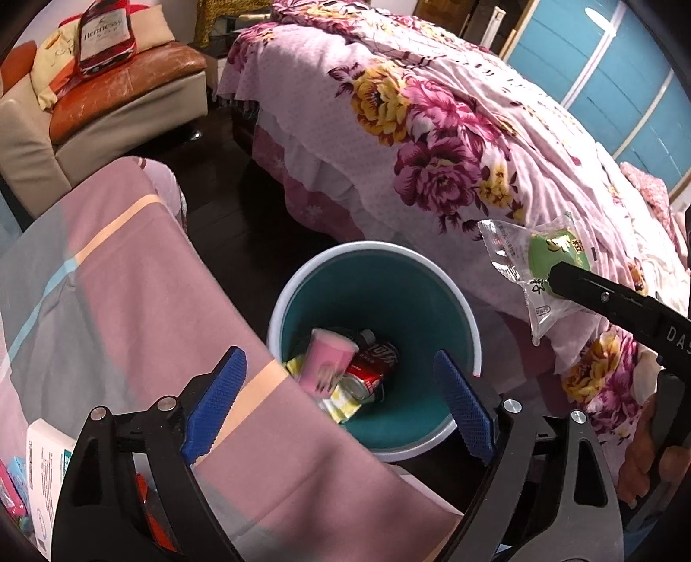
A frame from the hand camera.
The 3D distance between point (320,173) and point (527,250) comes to 41.8 centimetres.
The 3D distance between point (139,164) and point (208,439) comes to 36.2 centimetres.
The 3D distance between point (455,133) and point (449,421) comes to 33.2 centimetres.
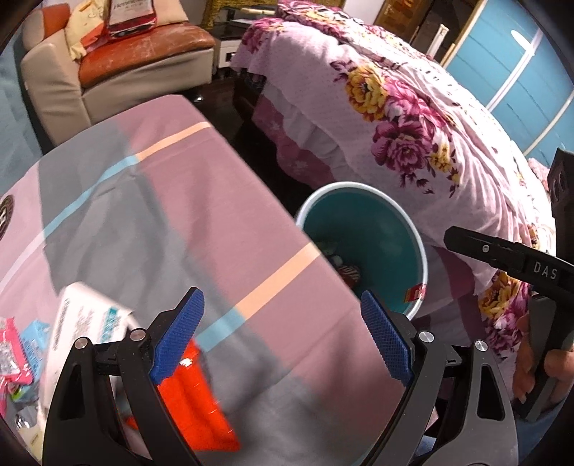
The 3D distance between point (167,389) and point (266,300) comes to 11.0 centimetres.
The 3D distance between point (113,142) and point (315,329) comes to 32.9 centimetres.
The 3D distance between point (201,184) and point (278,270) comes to 11.7 centimetres.
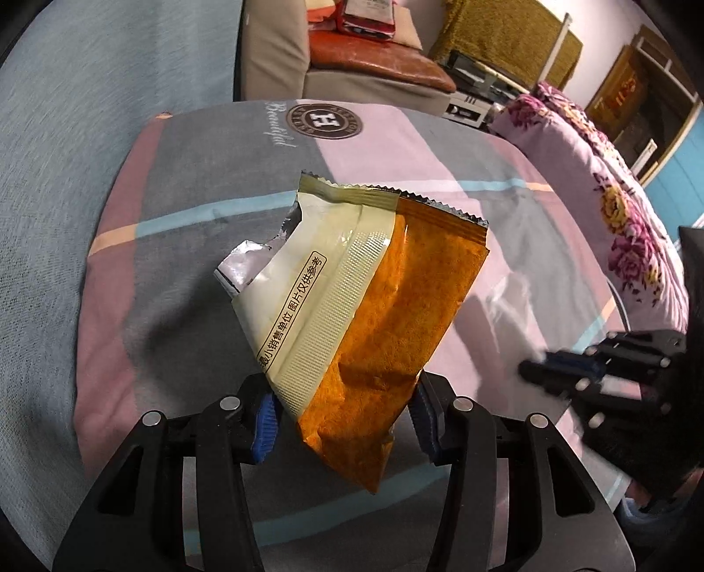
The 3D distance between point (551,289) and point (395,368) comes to 22.9 centimetres.
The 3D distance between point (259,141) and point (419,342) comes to 22.2 centimetres.
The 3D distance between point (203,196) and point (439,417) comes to 19.7 centimetres.
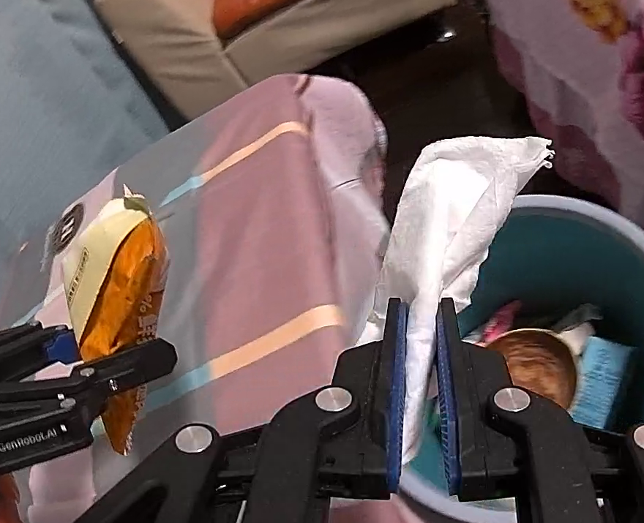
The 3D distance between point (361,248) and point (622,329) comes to 27.3 centimetres.
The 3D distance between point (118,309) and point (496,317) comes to 34.2 centimetres.
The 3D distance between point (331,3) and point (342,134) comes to 67.4 centimetres.
